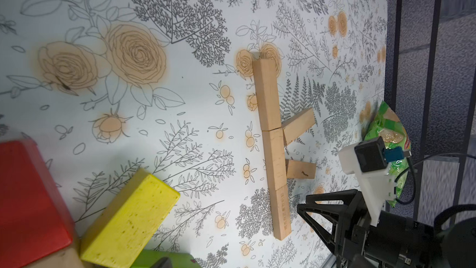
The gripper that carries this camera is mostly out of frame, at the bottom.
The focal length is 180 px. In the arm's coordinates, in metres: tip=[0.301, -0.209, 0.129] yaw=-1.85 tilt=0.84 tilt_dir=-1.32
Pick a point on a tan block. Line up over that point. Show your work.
Tan block: pixel (264, 69)
Spot straight below the gripper: (178, 210)
Offset right in the image ≈ 0.091 m
Offset up in the image ≈ 0.137 m
Image right, in the arm's axes = (cos(yaw), sin(yaw)) = (cos(-1.85), sin(-1.85)) = (-0.276, -0.961)
Image up, in the arm's axes = (-sin(yaw), cos(yaw)) = (0.961, -0.276)
Move = offset right * image right + offset up * image up = 0.091 * (-0.276, -0.961) + 0.137 * (0.961, -0.276) = (0.107, -0.125) m
Target = tip + move = (0.301, -0.209) + (0.107, -0.125) = (0.408, -0.334) m
Distance to move = sqrt(0.107^2 + (-0.125)^2) = 0.165 m
Lined up before moving (within 0.02 m)? 0.165 >= 0.02, so no
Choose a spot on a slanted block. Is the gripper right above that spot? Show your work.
Slanted block: pixel (44, 235)
Spot straight below the gripper: (178, 210)
Offset right in the image ≈ -0.080 m
Offset up in the image ≈ 0.014 m, ignoring height (the point only appears below the landing spot because of the viewpoint)
Image right, in the arm's axes = (cos(yaw), sin(yaw)) = (cos(-1.85), sin(-1.85)) = (-0.276, -0.961)
Image up, in the arm's axes = (-sin(yaw), cos(yaw)) = (0.961, -0.276)
Move = offset right * image right + offset up * image up = -0.080 * (-0.276, -0.961) + 0.014 * (0.961, -0.276) = (0.036, 0.073) m
Target = tip + move = (0.301, -0.209) + (0.036, 0.073) = (0.337, -0.136) m
Distance to move = sqrt(0.036^2 + 0.073^2) = 0.081 m
Lined up (within 0.02 m)? 0.081 >= 0.02, so no
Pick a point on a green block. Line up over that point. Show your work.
Green block: pixel (186, 267)
Spot straight below the gripper: (178, 210)
Offset right in the image ≈ -0.004 m
Offset up in the image ≈ -0.040 m
Image right, in the arm's axes = (cos(yaw), sin(yaw)) = (cos(-1.85), sin(-1.85)) = (-0.276, -0.961)
Image up, in the arm's axes = (-sin(yaw), cos(yaw)) = (0.961, -0.276)
Move = offset right * image right + offset up * image up = -0.004 * (-0.276, -0.961) + (-0.040) * (0.961, -0.276) = (-0.037, 0.015) m
Target = tip + move = (0.301, -0.209) + (-0.037, 0.015) = (0.264, -0.194) m
Distance to move = sqrt((-0.037)^2 + 0.015^2) = 0.040 m
Lined up before moving (within 0.02 m)? 0.040 >= 0.02, so no
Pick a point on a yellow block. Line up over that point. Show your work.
Yellow block: pixel (117, 237)
Spot straight below the gripper: (178, 210)
Offset right in the image ≈ -0.050 m
Offset up in the image ≈ 0.002 m
Image right, in the arm's axes = (cos(yaw), sin(yaw)) = (cos(-1.85), sin(-1.85)) = (-0.276, -0.961)
Image up, in the arm's axes = (-sin(yaw), cos(yaw)) = (0.961, -0.276)
Move = offset right * image right + offset up * image up = -0.050 * (-0.276, -0.961) + 0.002 * (0.961, -0.276) = (0.016, 0.047) m
Target = tip + move = (0.301, -0.209) + (0.016, 0.047) = (0.317, -0.162) m
Distance to move = sqrt(0.016^2 + 0.047^2) = 0.050 m
Lined up before moving (within 0.02 m)? 0.050 >= 0.02, so no
